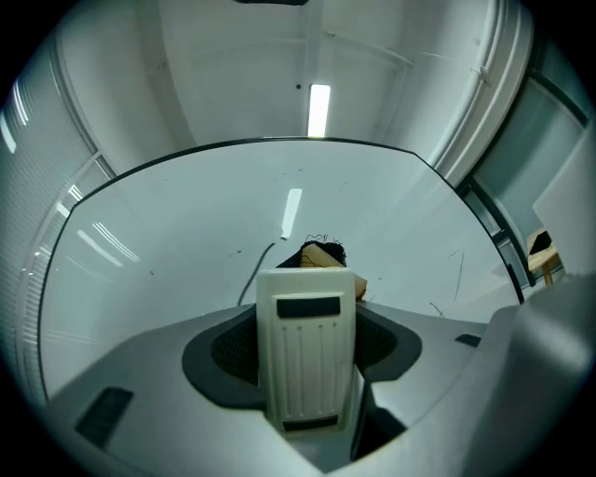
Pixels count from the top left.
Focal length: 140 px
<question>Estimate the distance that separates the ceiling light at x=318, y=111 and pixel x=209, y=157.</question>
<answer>56.0 in</answer>
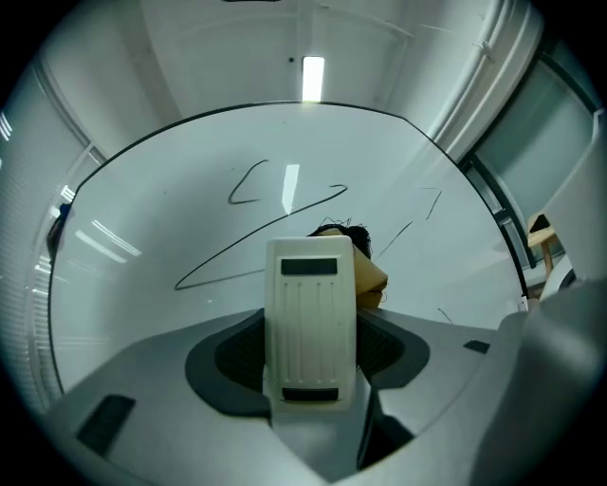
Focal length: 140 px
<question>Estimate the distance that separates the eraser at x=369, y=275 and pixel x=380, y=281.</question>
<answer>0.4 in</answer>
